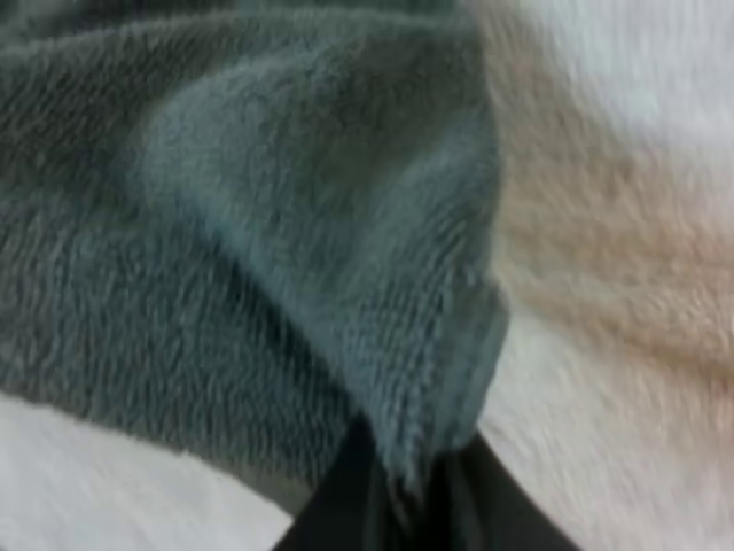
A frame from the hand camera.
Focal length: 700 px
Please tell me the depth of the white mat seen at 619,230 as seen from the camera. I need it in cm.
20.0 cm
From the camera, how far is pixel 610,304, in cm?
20.9 cm
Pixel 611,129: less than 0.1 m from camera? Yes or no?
no
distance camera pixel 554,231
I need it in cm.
19.1 cm
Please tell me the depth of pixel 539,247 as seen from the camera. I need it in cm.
19.4 cm
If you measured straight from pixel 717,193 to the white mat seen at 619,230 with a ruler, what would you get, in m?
0.051 m
